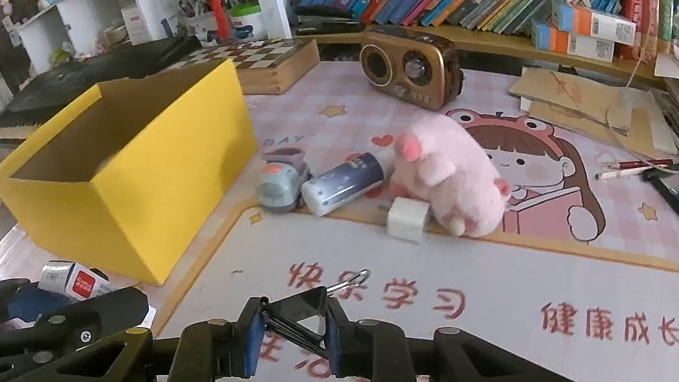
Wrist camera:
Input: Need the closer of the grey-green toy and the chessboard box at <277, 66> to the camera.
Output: The grey-green toy.
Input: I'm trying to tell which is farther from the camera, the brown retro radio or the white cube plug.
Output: The brown retro radio.
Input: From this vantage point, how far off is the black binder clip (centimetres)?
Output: 12.9 centimetres.
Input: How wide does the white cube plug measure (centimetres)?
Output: 3.1 centimetres.
